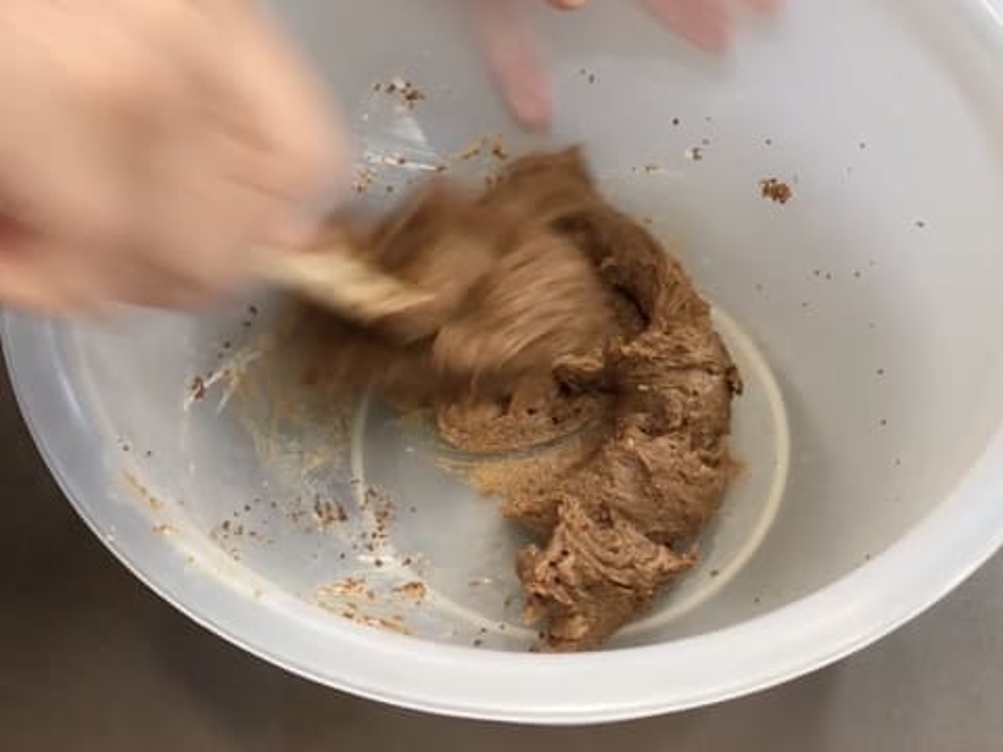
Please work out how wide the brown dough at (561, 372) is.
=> 9.4 centimetres
